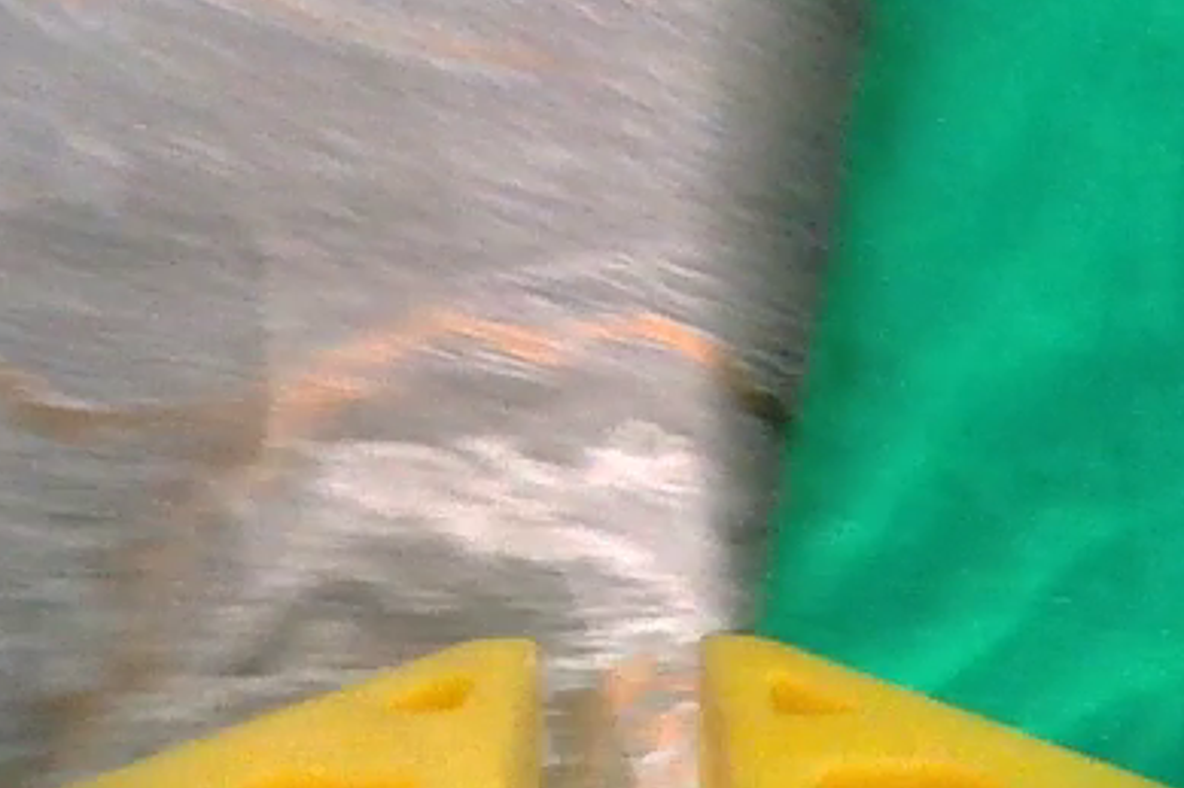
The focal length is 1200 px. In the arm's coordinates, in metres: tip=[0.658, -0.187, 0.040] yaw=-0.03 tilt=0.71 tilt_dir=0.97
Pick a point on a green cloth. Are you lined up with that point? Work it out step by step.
Green cloth: at (1176, 451)
Going straight down, the gripper lands at: (559, 675)
Gap right in the image ≈ 0.063 m
Gap up in the image ≈ 0.018 m
Image right, in the arm's axes = (cos(yaw), sin(yaw)) = (cos(-0.03), sin(-0.03)) = (1.000, -0.030)
Image up, in the arm's axes = (-sin(yaw), cos(yaw)) = (0.030, 1.000)
Move = gap right × image right + gap up × image up = 0.063 × (1.000, -0.030) + 0.018 × (0.030, 1.000) = (0.064, 0.016) m
Goal = tip + move = (0.658, -0.187) + (0.064, 0.016) = (0.722, -0.171) m
Length of the move = √(0.064² + 0.016²) = 0.066 m
Lined up (within 0.02 m)? 0.066 ≥ 0.02, so no
